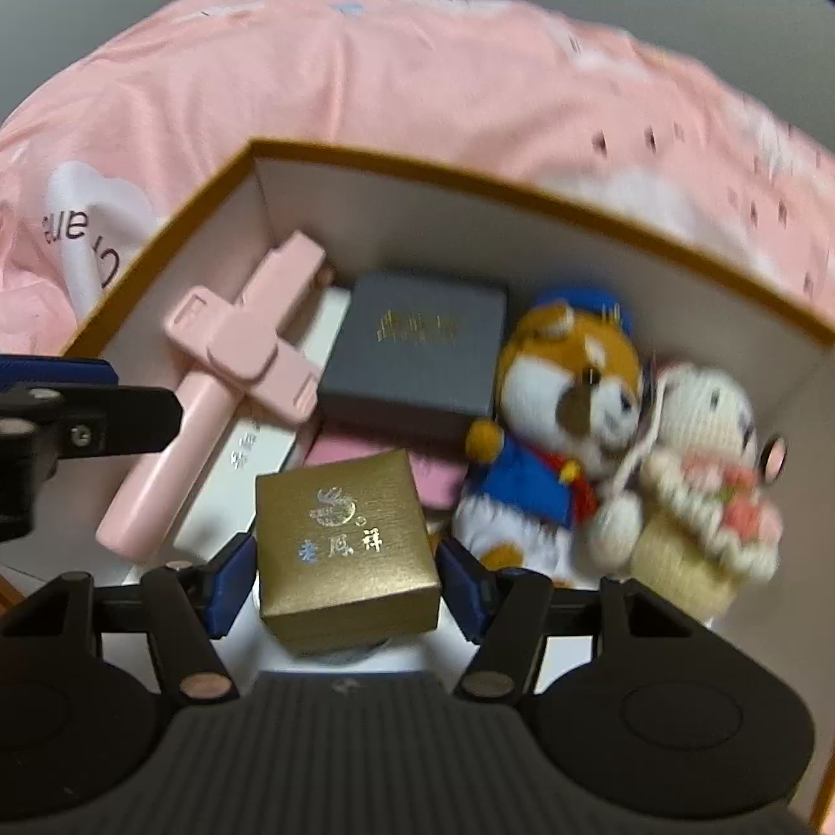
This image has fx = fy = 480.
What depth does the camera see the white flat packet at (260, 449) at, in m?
Estimated at 0.209 m.

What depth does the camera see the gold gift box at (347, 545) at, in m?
Estimated at 0.133 m.

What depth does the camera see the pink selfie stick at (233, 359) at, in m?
Estimated at 0.189 m.

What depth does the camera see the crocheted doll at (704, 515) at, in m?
Estimated at 0.135 m.

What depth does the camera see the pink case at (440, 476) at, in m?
Estimated at 0.207 m.

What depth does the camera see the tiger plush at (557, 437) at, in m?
Estimated at 0.163 m.

